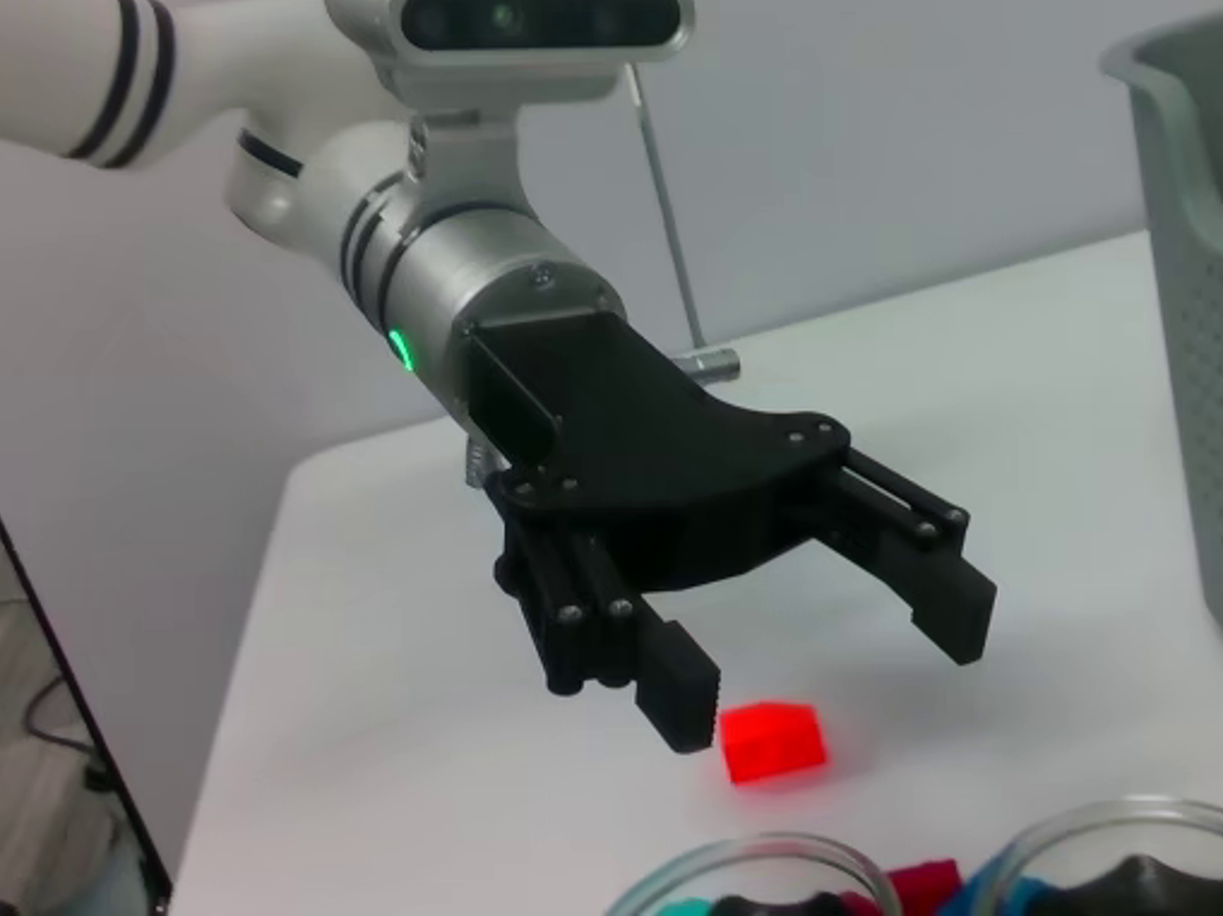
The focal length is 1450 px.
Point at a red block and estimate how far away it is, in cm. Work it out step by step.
Location: (772, 739)
Opposite edges: (720, 749), (822, 732)
Size in pixels = sqrt((822 - 720)^2 + (749 - 732)^2) = 103 px
Real size: about 3.3 cm
Depth = focal length * real size / size in pixels = 1450 * 3.3 / 103 = 46.5 cm
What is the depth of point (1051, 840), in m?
0.40
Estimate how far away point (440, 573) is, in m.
0.66
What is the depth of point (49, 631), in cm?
85.3
